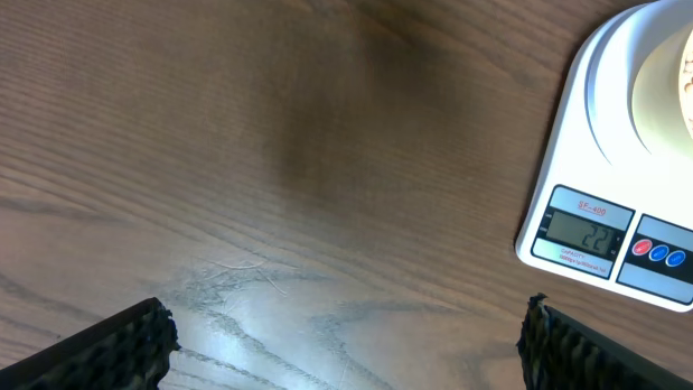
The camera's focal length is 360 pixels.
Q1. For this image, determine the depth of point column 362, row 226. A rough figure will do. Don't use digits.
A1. two hundred sixty-four millimetres

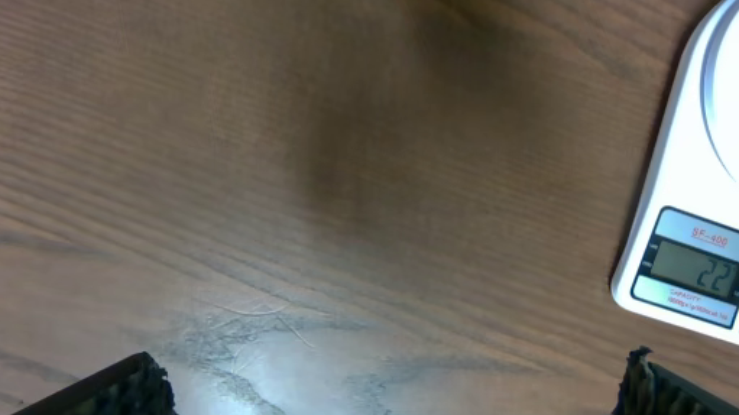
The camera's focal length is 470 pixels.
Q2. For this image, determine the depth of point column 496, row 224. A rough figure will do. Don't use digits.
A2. two hundred sixty-six millimetres

